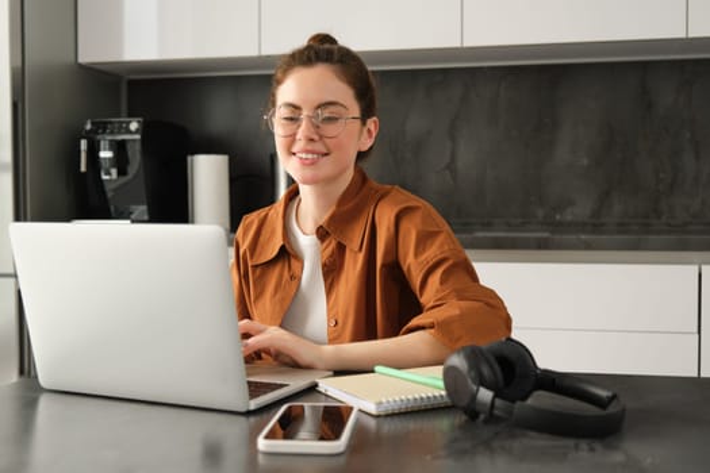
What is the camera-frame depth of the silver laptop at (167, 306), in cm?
101.6
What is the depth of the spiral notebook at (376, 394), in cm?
102.6
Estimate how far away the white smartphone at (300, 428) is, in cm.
86.9
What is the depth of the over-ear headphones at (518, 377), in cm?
93.5
